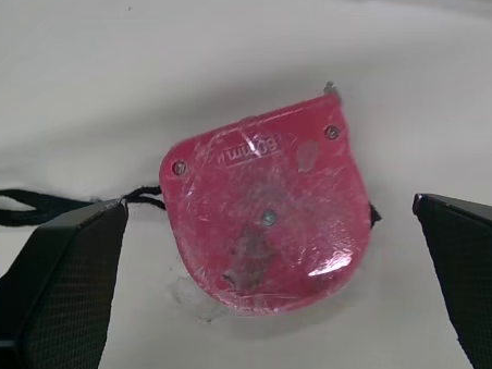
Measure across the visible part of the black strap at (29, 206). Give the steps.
True size ≈ 1.2 cm
Edges: (29, 191), (29, 224)
Size in pixels = 224 − 191 = 33 px
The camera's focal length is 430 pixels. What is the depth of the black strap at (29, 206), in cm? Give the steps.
Depth = focal length × true size ÷ size in pixels = 430 × 1.2 ÷ 33 = 15.6 cm
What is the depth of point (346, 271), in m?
0.12
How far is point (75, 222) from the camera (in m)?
0.08
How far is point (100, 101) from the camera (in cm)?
15.5
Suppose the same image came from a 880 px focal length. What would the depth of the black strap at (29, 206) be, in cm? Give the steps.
Depth = focal length × true size ÷ size in pixels = 880 × 1.2 ÷ 33 = 32.0 cm
